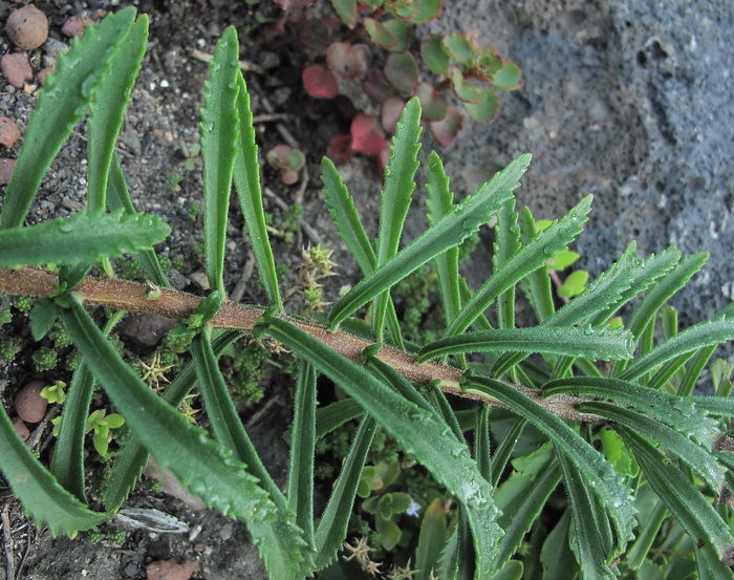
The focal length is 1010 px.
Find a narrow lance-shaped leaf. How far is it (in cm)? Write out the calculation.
Pixel: (218, 150)
Edge pixels: (214, 288), (227, 28)
Span in the image = sqrt((227 - 214)^2 + (288 - 28)^2) = 260 px
Actual span ≈ 6.2 cm
Distance from the camera = focal length * actual span / span in the image = 1010 * 6.2 / 260 = 24.1 cm
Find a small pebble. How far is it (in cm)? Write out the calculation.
Pixel: (27, 27)
Edge pixels: (23, 6), (30, 49)
Span in the image = sqrt((30 - 23)^2 + (49 - 6)^2) = 44 px
Actual span ≈ 1.4 cm
Distance from the camera = focal length * actual span / span in the image = 1010 * 1.4 / 44 = 32.1 cm
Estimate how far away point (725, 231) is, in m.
0.372
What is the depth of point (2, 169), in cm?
30.3
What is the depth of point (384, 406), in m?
0.227
